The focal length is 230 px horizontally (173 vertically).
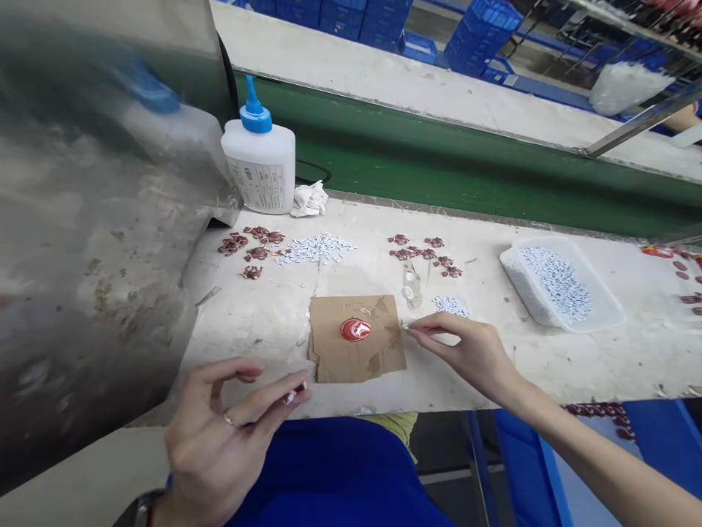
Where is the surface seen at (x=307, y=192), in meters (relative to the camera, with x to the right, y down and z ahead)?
(-0.066, -0.140, 0.339)

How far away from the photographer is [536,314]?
0.393m

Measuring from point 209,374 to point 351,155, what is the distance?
1.706ft

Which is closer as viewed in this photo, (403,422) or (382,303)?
(382,303)

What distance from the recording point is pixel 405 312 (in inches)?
13.60

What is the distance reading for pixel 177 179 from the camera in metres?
0.172

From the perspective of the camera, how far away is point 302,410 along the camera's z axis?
263mm

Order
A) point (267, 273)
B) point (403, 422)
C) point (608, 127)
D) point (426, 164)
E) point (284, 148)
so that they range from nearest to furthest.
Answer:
point (284, 148) → point (267, 273) → point (403, 422) → point (426, 164) → point (608, 127)

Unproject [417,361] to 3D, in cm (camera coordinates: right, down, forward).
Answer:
(9.1, 17.8, 31.2)

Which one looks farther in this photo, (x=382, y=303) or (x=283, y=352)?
(x=382, y=303)

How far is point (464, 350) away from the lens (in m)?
0.246

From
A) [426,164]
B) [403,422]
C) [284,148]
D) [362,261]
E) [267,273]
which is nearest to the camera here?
[284,148]

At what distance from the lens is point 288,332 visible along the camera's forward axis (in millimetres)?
294

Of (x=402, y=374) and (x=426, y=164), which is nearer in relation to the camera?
(x=402, y=374)

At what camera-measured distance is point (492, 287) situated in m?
0.411

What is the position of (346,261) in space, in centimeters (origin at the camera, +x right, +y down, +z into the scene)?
(-0.7, -0.4, 35.9)

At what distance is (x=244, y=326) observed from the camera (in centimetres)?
28.5

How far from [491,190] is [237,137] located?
54.7cm

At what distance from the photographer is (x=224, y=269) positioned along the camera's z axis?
30.7cm

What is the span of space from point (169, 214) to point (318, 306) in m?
0.215

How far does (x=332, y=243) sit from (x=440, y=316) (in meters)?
0.206

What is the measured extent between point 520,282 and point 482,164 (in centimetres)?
40.9

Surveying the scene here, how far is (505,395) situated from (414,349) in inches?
4.58
